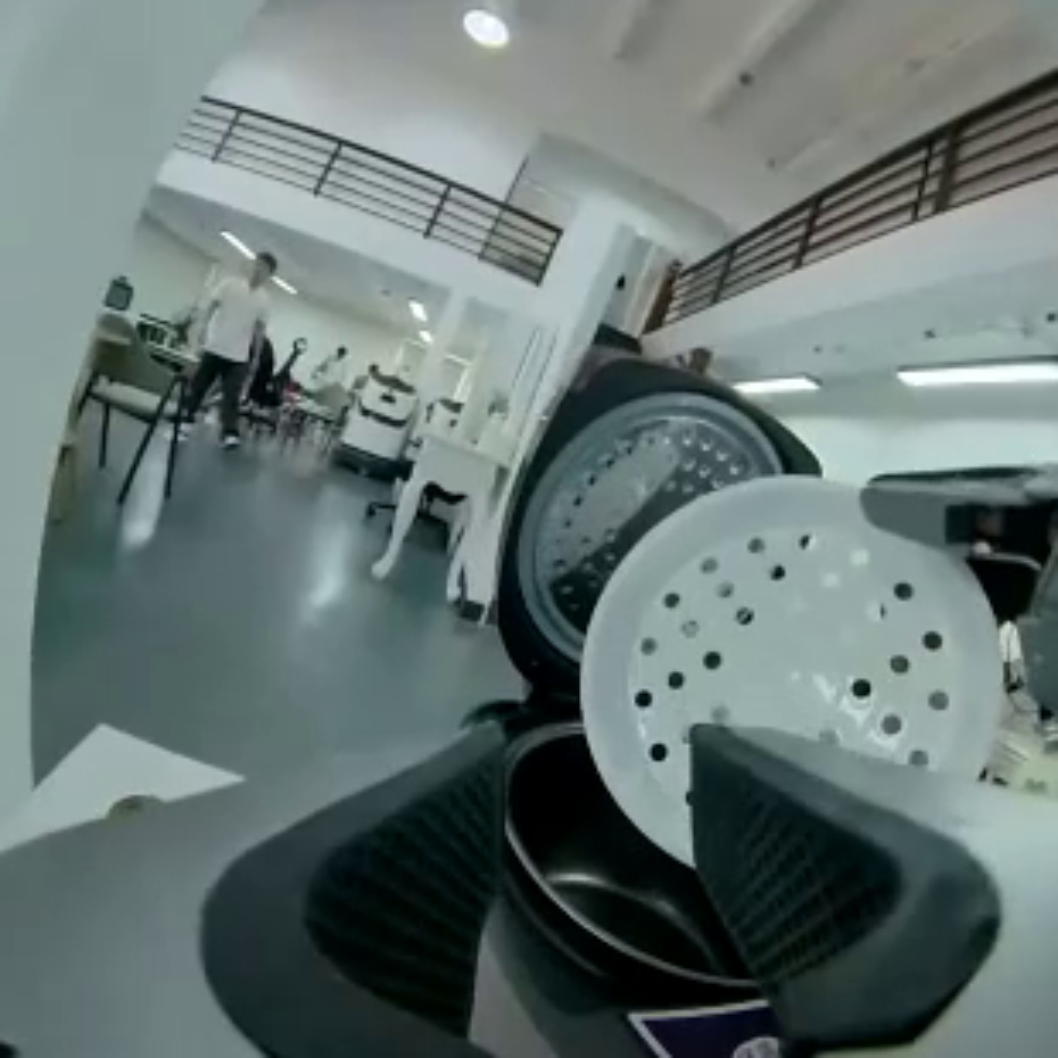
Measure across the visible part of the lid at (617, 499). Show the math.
Actual size ≈ 23.7 cm
Opposite edges: (495, 614), (732, 393)
Size in the image = √((732 − 495)² + (614 − 393)²) = 324 px
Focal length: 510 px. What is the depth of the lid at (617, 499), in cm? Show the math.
Depth = focal length × actual size ÷ size in the image = 510 × 23.7 ÷ 324 = 37.3 cm
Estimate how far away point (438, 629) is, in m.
2.206
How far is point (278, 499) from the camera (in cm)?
298.7
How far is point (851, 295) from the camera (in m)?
2.911
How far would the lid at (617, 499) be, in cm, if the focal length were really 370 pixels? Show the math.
Depth = focal length × actual size ÷ size in the image = 370 × 23.7 ÷ 324 = 27.1 cm
